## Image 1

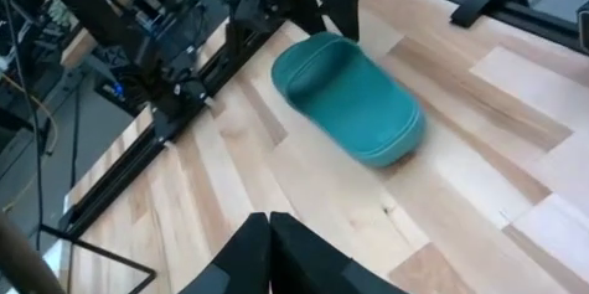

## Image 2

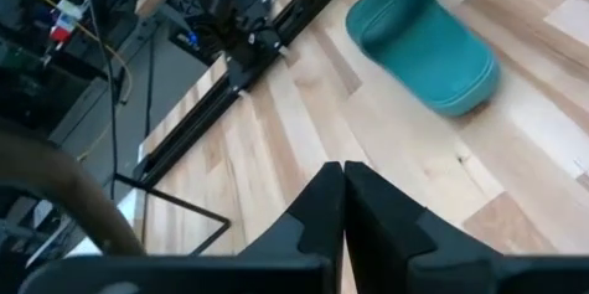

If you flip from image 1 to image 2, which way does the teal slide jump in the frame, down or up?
up

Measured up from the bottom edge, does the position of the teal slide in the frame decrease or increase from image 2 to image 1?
decrease

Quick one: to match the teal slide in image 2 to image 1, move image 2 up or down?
down

